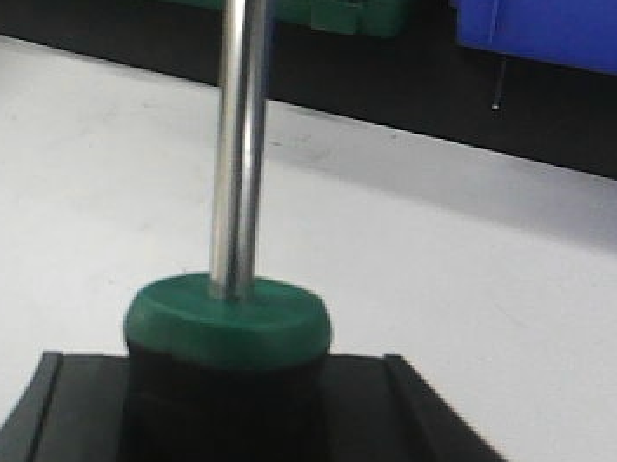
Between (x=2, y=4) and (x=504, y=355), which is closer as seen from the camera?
(x=504, y=355)

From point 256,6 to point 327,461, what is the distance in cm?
5.6

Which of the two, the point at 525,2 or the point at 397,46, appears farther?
the point at 397,46

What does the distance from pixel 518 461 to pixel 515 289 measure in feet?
0.372

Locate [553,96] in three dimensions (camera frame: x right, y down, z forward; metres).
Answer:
(0.170, -0.095, 0.619)

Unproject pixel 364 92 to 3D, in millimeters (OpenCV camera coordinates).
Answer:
(42, -104, 650)

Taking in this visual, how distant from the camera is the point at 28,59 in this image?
719 mm

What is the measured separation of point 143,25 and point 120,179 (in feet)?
0.508

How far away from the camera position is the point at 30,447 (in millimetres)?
90

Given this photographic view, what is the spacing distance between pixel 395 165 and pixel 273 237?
0.349 feet

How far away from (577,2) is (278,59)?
22.1cm

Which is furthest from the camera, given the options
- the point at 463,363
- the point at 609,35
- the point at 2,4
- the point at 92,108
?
the point at 2,4

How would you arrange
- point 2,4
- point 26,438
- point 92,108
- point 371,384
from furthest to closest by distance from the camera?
1. point 2,4
2. point 92,108
3. point 371,384
4. point 26,438

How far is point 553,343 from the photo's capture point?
1.724ft

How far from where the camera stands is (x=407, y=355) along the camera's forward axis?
1.718ft

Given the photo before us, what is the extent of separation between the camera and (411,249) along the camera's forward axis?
0.574 metres

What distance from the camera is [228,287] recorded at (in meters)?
0.113

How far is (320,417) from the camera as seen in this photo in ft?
0.349

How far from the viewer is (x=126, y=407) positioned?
10.1 cm

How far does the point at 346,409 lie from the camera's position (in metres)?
0.107

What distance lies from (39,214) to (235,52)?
52.8 cm

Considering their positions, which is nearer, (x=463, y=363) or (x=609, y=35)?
(x=463, y=363)

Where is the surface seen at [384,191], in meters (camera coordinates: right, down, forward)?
(0.053, -0.027, 0.607)
